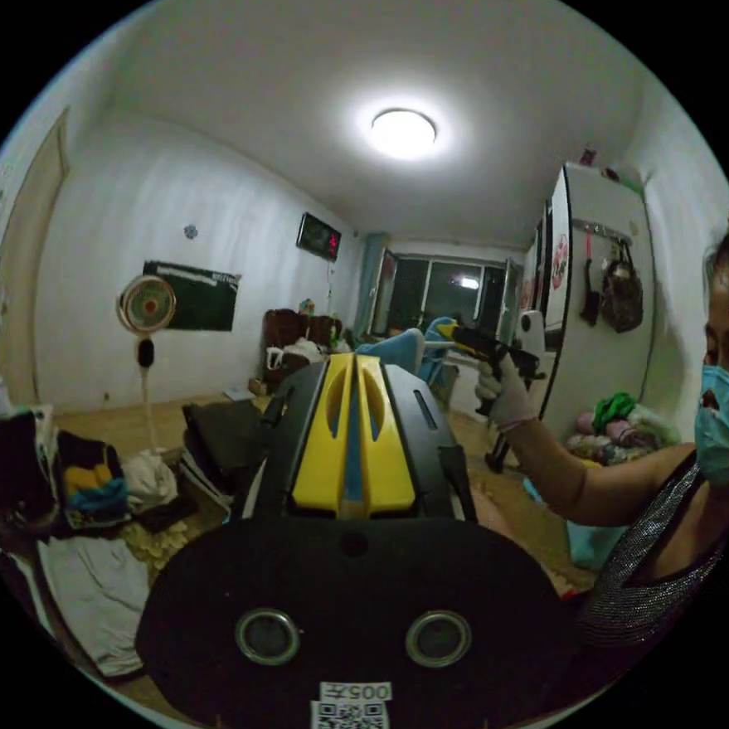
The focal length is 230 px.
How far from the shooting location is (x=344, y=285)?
13.767 feet

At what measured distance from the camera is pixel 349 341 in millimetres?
4205

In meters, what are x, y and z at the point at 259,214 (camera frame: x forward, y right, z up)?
(2.557, -1.395, 2.016)

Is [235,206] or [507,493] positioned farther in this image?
[235,206]

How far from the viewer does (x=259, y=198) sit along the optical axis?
2477mm

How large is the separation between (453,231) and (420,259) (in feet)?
2.741

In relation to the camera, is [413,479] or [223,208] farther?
[223,208]

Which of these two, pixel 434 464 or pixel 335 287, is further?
pixel 335 287

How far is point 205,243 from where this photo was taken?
7.001 feet

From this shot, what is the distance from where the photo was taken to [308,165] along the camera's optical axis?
2.305m

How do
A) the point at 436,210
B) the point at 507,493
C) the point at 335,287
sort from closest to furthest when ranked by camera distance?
1. the point at 507,493
2. the point at 436,210
3. the point at 335,287

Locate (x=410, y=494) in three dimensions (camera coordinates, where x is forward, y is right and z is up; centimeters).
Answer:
(6.3, 1.4, -3.9)

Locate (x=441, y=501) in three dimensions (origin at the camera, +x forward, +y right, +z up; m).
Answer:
(0.061, 0.023, -0.041)

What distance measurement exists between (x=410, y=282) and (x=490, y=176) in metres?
2.444

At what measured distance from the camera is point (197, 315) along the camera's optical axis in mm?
2298

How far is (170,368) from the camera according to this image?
213.3 cm

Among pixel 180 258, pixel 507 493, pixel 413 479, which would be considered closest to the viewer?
pixel 413 479

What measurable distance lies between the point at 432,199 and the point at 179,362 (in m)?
3.859

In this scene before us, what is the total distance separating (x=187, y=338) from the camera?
2.246m

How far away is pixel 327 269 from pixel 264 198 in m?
1.578

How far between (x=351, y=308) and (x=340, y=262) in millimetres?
908

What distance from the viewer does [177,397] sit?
7.383 feet

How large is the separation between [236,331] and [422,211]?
10.421 ft
